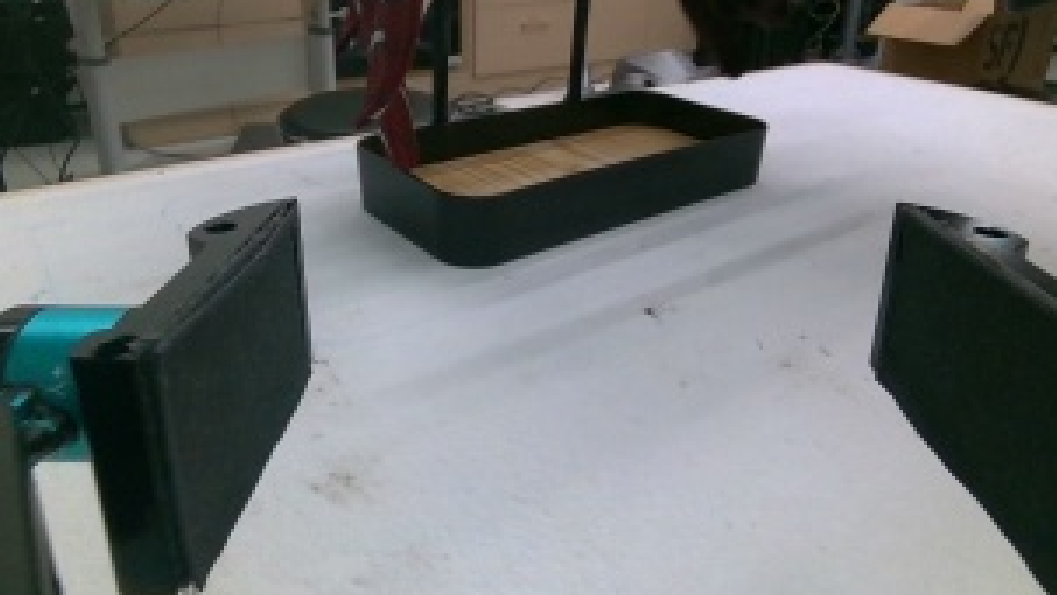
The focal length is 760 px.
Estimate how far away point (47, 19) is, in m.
2.340
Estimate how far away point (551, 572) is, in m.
0.162
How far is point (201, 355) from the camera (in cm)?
7.3
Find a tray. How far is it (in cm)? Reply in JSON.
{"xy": [526, 197], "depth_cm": 29.7}
